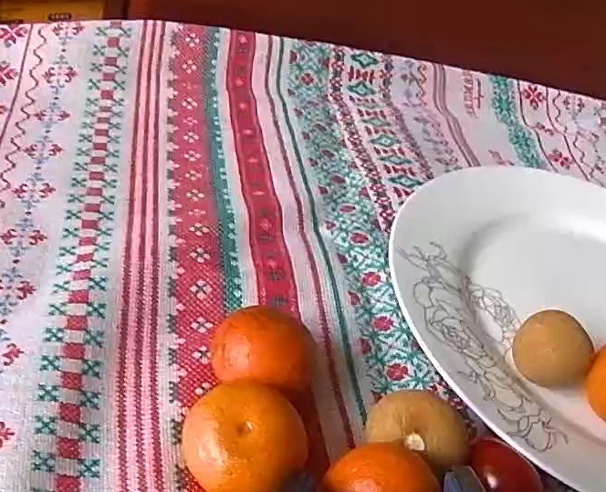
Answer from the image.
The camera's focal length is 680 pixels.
**Question:** How far are pixel (381, 143) and pixel (12, 363) from each other? (in inches)
**Answer:** Approx. 8.3 inches

**Question:** How far are pixel (368, 194) and pixel (311, 51) from each other? (in inches)
**Answer:** Approx. 4.4 inches

**Question:** How far are pixel (405, 188) and pixel (216, 5) from each other? (in inches)
**Answer:** Approx. 6.2 inches

**Question:** Which one is closer to the lens, pixel (311, 51) or pixel (405, 188), in this image?
**Answer:** Pixel (405, 188)

**Question:** What distance is pixel (216, 5) from the camera at? (in inches)
**Answer:** Approx. 14.4 inches

**Question:** Distance of pixel (368, 194) from the lens? (in inches)
**Answer:** Approx. 11.8 inches

**Question:** Pixel (381, 143) is how far from the camera? (in inches)
**Answer:** Approx. 13.2 inches

**Question:** How far off is pixel (12, 363) from whoever took this picture? (in inches)
**Answer:** Approx. 7.5 inches

